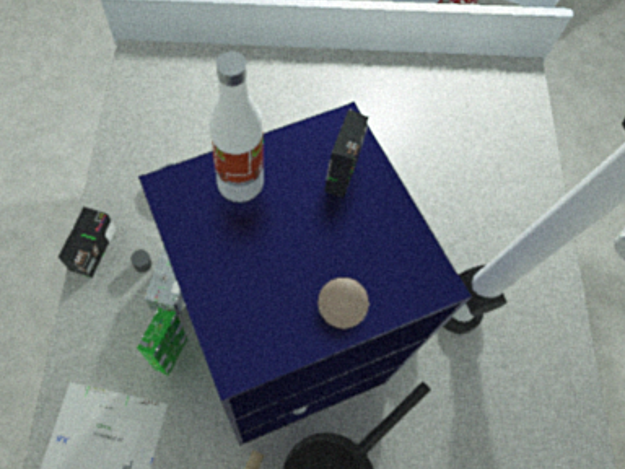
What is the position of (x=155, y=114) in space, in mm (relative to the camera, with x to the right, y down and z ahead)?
(-400, -306, 1466)

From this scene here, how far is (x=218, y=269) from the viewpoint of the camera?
0.721m

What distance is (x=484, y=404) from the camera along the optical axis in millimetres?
1229

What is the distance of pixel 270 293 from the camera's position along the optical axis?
0.713 m

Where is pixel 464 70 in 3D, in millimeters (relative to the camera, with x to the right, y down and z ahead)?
(396, -430, 1588)

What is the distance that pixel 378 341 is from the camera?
885mm

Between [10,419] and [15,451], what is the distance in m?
0.112

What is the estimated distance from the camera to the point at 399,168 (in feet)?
4.752

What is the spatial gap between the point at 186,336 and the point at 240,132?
2.264ft

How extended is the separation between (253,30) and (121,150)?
0.471 m

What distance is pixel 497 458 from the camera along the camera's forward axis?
118.8 cm

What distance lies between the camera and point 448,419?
47.67 inches

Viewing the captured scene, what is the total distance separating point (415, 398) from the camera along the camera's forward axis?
110.4cm

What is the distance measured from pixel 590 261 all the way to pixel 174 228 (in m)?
2.049

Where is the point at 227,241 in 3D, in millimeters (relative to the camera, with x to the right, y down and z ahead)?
(-108, 9, 737)

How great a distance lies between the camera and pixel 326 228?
0.755 m
